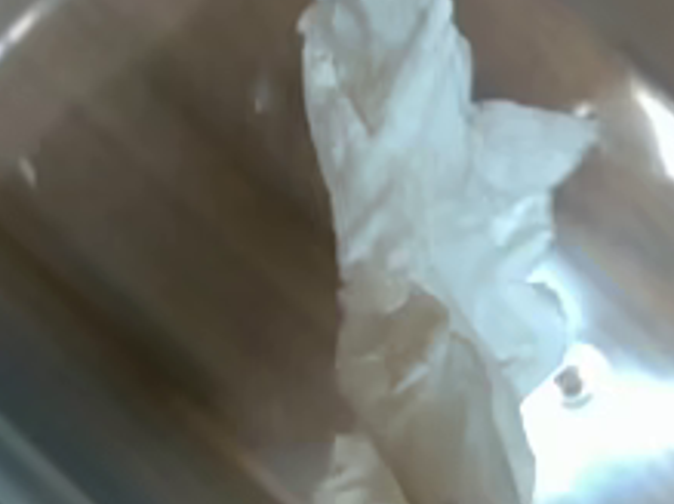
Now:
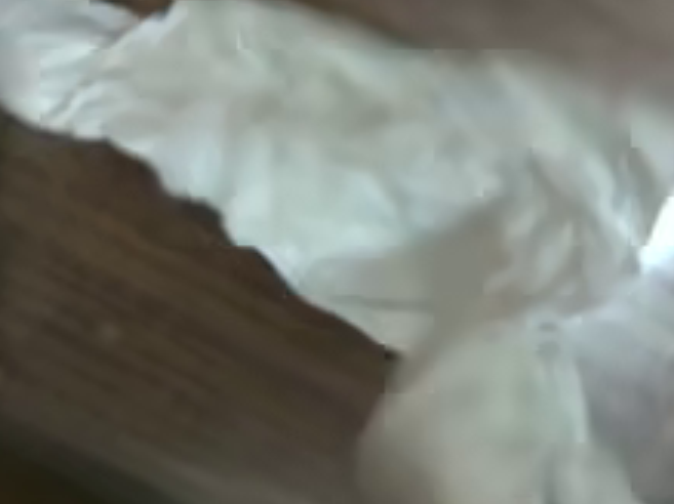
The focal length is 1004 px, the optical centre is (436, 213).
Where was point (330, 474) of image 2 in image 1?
out of view
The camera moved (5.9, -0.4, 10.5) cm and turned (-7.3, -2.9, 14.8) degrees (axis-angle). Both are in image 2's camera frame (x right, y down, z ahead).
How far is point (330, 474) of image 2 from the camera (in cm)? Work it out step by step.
Match in image 1: out of view, so can't triangulate
Depth ≈ 18.6 cm
